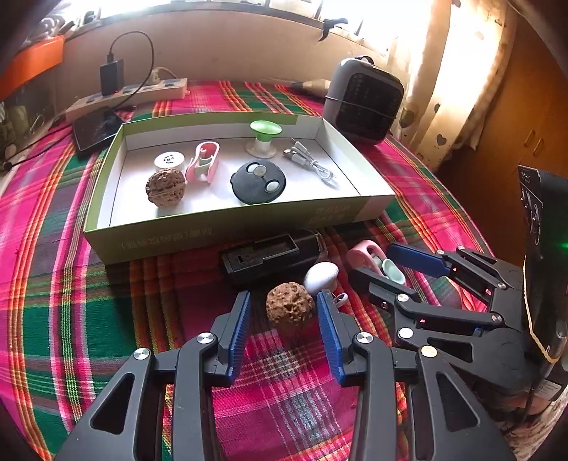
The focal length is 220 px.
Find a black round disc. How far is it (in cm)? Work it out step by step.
Position in the image: (258, 183)
Edges: (233, 190), (284, 174)
Apparent size = √((284 − 233)² + (190 − 174)²) = 53 px
Actual size ≈ 4.3 cm
Distance from the camera = focal length × actual size / apparent size = 220 × 4.3 / 53 = 17.8 cm
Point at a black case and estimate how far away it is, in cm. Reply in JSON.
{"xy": [270, 257], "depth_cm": 12.6}
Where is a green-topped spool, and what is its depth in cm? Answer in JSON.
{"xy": [265, 138], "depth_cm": 20.5}
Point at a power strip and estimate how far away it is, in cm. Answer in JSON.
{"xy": [142, 94], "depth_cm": 25.4}
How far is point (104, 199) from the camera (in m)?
0.118
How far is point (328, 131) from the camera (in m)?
0.246
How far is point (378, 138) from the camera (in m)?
0.304
